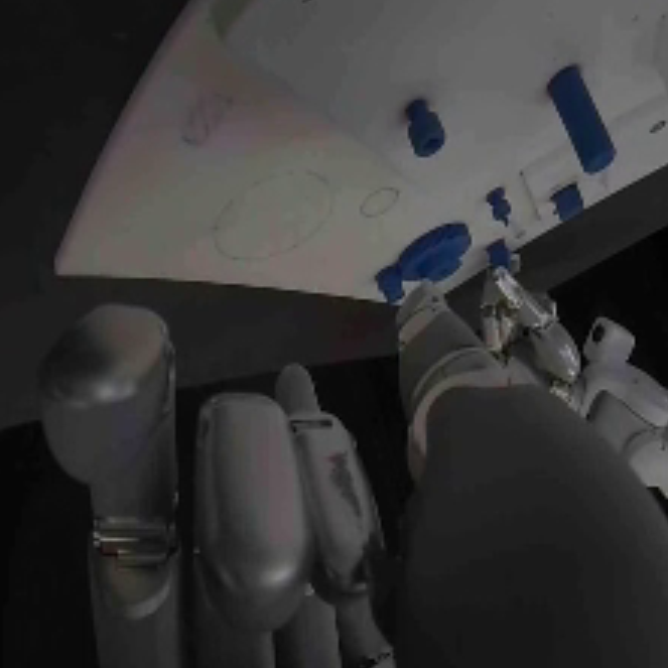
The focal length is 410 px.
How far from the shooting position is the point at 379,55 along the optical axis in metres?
0.120

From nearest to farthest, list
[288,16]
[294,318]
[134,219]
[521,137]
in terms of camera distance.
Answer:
[288,16] → [134,219] → [521,137] → [294,318]

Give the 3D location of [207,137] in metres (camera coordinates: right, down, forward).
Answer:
(-0.046, -0.056, 0.140)

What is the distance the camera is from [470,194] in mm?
260

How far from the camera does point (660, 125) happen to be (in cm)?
22.1

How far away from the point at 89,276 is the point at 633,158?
0.372 metres

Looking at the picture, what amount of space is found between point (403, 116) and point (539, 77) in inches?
2.40

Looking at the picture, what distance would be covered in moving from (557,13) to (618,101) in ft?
0.411

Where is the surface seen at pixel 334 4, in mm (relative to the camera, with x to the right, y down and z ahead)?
(-2, -71, 99)

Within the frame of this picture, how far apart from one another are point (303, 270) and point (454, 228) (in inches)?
4.45

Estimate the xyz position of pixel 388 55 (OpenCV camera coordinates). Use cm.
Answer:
(1.5, -7.1, 12.1)

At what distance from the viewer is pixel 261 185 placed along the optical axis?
0.577 feet

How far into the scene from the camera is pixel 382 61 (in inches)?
4.80

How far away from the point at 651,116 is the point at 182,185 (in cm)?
27.7

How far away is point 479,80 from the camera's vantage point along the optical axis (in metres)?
0.142

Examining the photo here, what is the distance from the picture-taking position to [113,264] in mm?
171

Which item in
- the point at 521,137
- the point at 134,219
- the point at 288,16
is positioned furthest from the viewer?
the point at 521,137

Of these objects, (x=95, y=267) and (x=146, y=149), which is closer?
(x=146, y=149)

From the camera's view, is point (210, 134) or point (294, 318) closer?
point (210, 134)

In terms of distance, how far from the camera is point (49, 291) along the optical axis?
0.171 meters

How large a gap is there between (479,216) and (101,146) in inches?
10.00

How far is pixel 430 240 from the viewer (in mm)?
288

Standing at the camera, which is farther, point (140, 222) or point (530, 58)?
point (140, 222)
